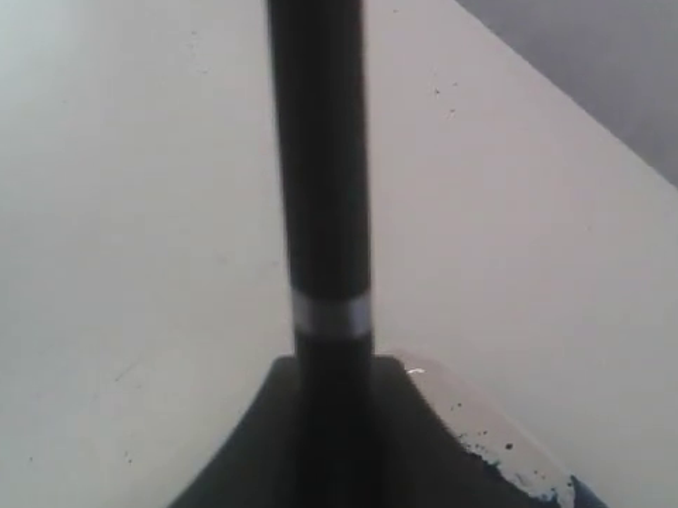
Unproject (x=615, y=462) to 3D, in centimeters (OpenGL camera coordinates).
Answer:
(13.4, -10.1, -34.9)

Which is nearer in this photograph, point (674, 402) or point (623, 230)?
point (674, 402)

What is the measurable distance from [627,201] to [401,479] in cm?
42.0

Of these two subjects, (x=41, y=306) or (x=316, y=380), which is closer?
(x=316, y=380)

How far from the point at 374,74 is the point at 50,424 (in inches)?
12.84

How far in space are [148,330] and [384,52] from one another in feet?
0.947

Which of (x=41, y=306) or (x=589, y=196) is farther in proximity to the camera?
(x=589, y=196)

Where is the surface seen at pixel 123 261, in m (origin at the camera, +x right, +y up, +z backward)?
(-0.124, -0.004, -0.398)

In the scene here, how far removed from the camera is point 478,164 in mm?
467

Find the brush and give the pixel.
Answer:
[315, 131]

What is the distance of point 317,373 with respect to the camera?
0.316ft

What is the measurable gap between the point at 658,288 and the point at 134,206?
12.46 inches

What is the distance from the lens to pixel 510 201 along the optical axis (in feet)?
1.472

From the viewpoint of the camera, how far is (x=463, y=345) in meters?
0.381

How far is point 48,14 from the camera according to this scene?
1.750 feet

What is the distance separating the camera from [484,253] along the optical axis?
42.0 cm

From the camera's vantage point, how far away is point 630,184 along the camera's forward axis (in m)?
0.467

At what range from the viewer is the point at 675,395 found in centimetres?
37.3
